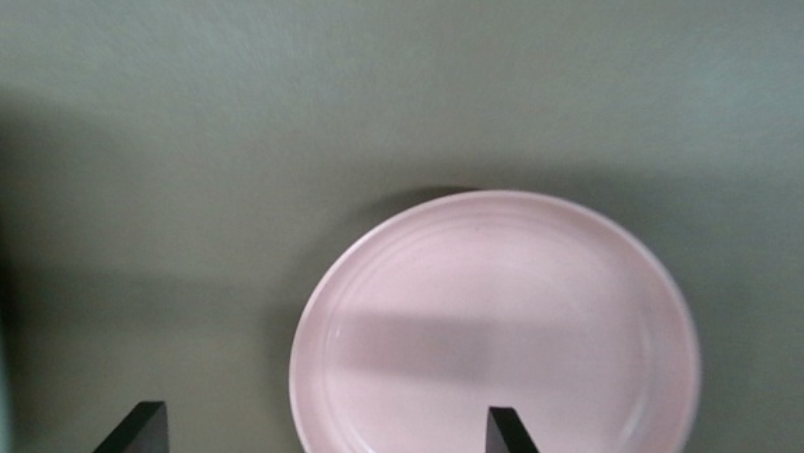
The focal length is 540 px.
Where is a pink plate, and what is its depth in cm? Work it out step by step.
Location: (496, 365)
Edges: (295, 421), (689, 311)
Size in pixels = √((689 − 295)² + (421 − 311)²) = 409 px
Physical size ≈ 19.8 cm
Distance from the camera = focal length × physical size / size in pixels = 540 × 19.8 / 409 = 26.1 cm
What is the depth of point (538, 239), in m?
0.264
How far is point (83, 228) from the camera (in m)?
0.278
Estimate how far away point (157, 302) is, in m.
0.284
